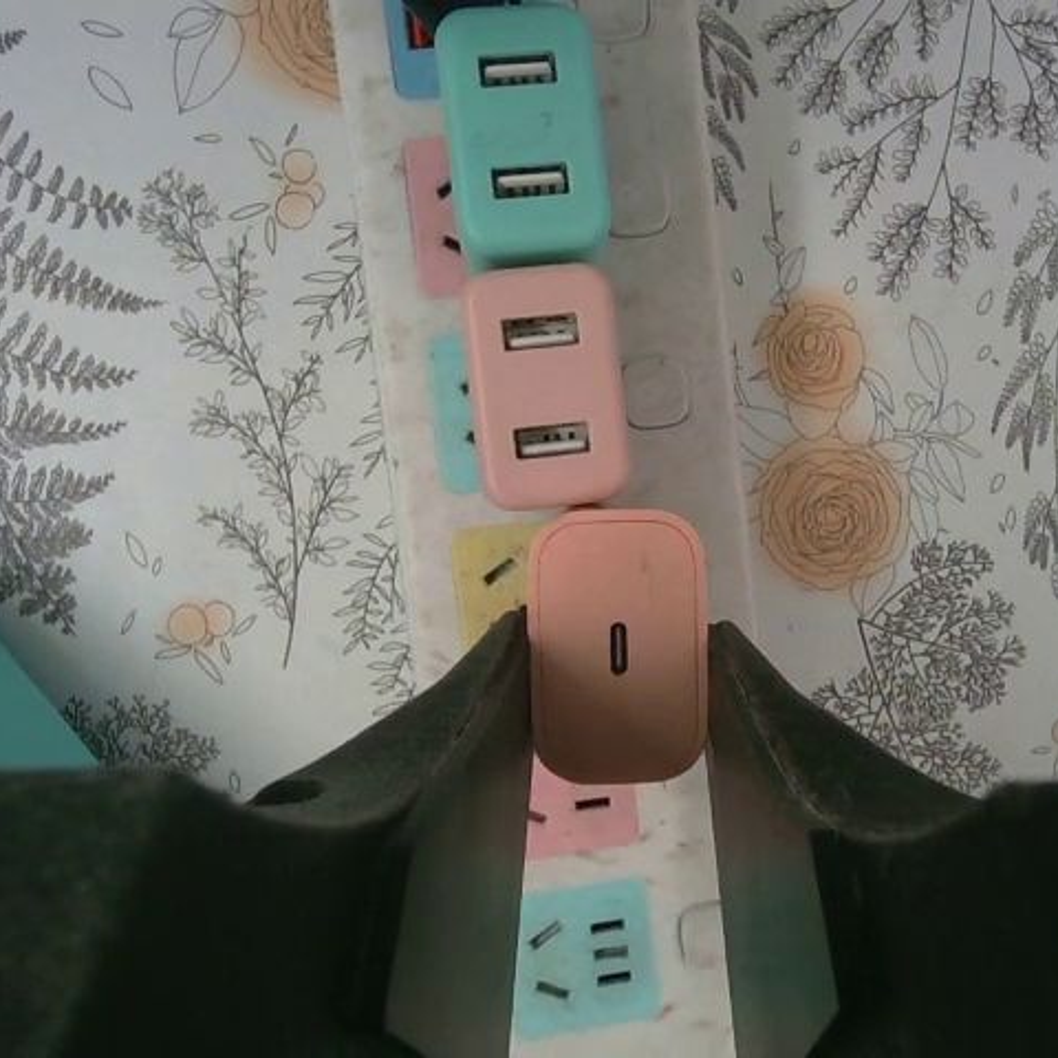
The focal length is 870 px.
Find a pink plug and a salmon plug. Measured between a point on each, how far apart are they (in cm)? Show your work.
Pink plug: at (547, 380), depth ~ 14.4 cm
Salmon plug: at (618, 596), depth ~ 13.3 cm
Offset in the image plane ~ 3.7 cm
Depth offset = 14.4 - 13.3 = 1.1 cm
Straight-line distance = sqrt(offset in the image plane**2 + depth offset**2) = sqrt(3.7**2 + 1.1**2) = 3.9 cm
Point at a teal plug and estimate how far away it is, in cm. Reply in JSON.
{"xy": [523, 128], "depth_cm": 14.1}
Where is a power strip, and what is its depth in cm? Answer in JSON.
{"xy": [713, 265], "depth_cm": 19.1}
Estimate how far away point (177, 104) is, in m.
0.206
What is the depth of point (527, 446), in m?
0.146
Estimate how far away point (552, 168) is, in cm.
14.3
